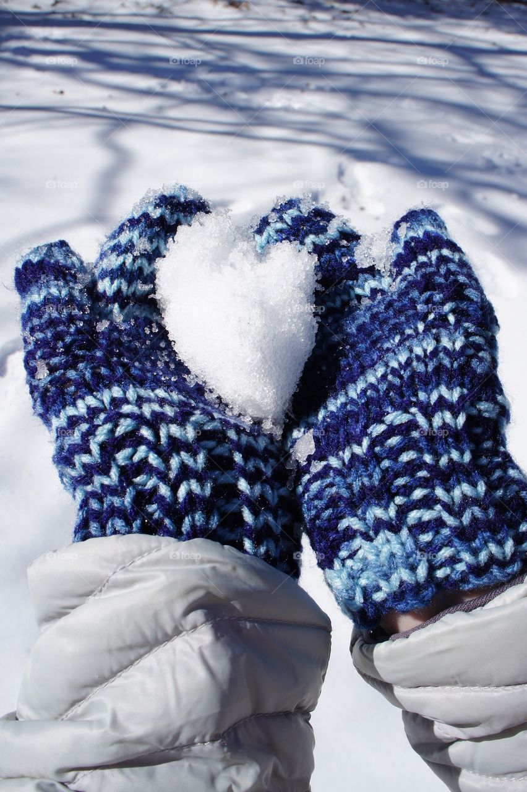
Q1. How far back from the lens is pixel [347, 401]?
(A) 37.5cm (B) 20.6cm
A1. A

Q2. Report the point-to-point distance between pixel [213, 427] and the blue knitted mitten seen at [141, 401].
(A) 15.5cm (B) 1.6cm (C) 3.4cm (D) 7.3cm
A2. C

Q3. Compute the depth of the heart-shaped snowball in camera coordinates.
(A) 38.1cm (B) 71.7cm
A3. A

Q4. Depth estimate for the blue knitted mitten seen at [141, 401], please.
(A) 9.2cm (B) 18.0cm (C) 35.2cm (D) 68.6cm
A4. C

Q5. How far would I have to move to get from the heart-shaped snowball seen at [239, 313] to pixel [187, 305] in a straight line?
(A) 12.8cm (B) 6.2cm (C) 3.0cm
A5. C

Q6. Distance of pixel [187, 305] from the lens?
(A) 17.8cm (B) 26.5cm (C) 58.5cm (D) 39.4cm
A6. D

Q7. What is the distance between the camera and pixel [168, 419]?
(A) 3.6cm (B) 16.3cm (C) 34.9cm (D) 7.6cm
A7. C

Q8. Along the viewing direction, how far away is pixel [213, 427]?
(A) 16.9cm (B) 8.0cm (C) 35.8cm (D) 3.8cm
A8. C

